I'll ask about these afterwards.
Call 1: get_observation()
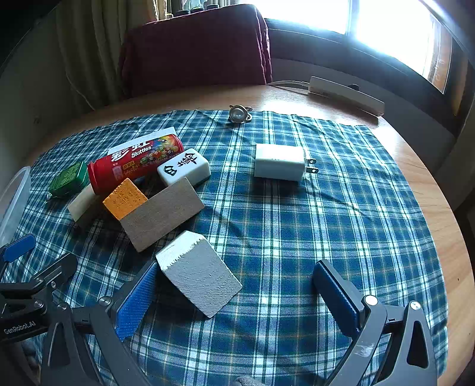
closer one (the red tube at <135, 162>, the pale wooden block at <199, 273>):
The pale wooden block.
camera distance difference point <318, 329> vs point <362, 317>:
1.2 inches.
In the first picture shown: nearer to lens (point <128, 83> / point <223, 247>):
Point <223, 247>.
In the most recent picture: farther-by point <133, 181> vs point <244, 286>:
2.2 inches.
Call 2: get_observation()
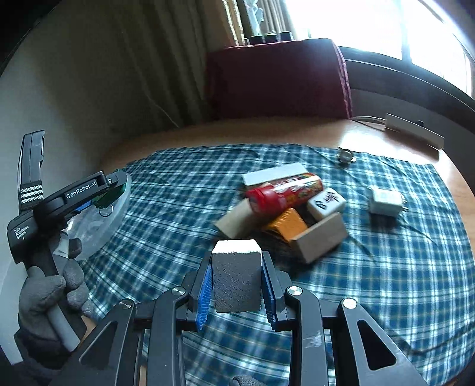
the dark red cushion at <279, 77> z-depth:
16.1 inches.
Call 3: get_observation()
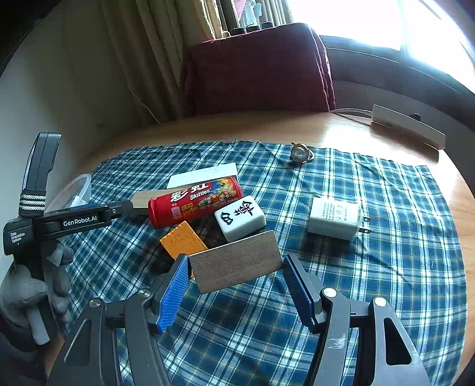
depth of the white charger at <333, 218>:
5.3 inches.
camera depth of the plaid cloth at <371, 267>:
4.6 inches.
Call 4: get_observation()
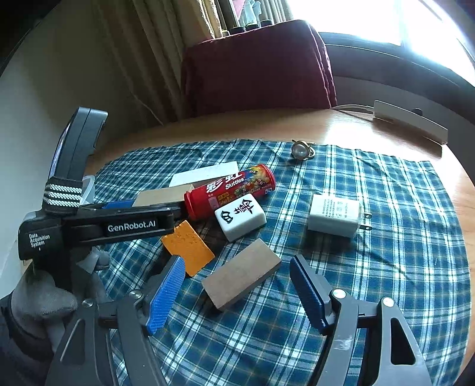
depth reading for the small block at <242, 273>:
4.8 inches.
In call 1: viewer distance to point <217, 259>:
3.9 inches.
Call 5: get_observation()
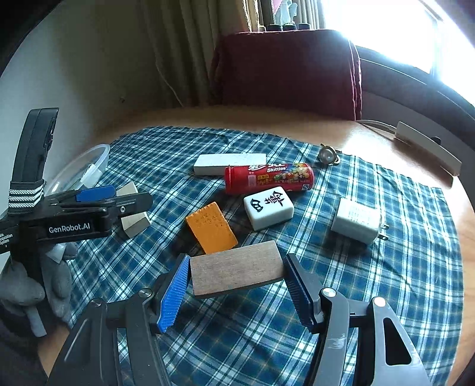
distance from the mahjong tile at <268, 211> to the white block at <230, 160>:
3.9 inches.
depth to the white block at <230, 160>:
8.7 inches.
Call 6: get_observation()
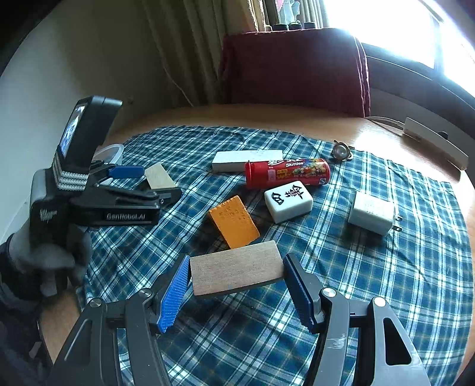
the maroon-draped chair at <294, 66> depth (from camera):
13.9 inches.
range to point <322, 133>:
11.0 inches.
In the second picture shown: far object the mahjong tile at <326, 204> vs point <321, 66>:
Point <321, 66>.
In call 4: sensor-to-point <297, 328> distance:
4.0 inches.
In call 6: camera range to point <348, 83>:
11.6 inches.
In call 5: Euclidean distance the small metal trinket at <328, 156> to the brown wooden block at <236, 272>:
7.6 inches.
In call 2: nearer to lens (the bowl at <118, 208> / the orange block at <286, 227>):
The orange block.
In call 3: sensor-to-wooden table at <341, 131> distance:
10.9 inches.
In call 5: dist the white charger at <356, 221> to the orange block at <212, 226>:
4.9 inches.
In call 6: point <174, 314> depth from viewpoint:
3.1 inches.
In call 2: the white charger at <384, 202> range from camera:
6.5 inches.
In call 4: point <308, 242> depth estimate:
5.7 inches.
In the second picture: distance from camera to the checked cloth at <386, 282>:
5.0 inches.
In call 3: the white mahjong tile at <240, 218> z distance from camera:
6.2 inches.
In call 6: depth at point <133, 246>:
6.9 inches.
